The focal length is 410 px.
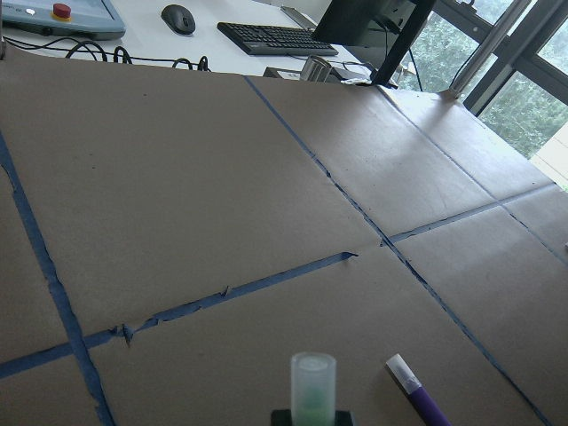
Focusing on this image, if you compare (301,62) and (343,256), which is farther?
(301,62)

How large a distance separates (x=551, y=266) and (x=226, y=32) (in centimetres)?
94.3

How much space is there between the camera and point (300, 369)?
154 mm

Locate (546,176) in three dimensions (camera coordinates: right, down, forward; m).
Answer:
(0.703, -0.105, 1.106)

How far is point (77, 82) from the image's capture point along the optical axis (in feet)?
1.702

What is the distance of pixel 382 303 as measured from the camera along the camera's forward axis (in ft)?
1.542

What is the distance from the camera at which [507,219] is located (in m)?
0.786

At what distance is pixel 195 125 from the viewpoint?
563 millimetres

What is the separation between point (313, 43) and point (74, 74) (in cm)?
96.0

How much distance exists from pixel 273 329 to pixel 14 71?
1.390ft

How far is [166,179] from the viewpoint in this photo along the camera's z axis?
462 mm

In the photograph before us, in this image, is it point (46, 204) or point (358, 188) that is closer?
point (46, 204)

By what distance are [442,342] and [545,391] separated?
143 millimetres

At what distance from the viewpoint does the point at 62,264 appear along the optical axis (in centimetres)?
33.9

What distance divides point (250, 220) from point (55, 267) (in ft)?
0.676

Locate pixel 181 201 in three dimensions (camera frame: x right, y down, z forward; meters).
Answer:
(-0.112, -0.015, 0.448)

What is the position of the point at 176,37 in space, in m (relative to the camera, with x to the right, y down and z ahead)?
(-0.256, -0.421, 0.977)

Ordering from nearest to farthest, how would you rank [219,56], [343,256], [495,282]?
[343,256]
[495,282]
[219,56]

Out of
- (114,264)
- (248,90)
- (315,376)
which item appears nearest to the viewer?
(315,376)

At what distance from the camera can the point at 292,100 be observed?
0.752m

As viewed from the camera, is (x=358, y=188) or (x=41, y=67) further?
(x=358, y=188)

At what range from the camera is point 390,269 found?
1.710 feet
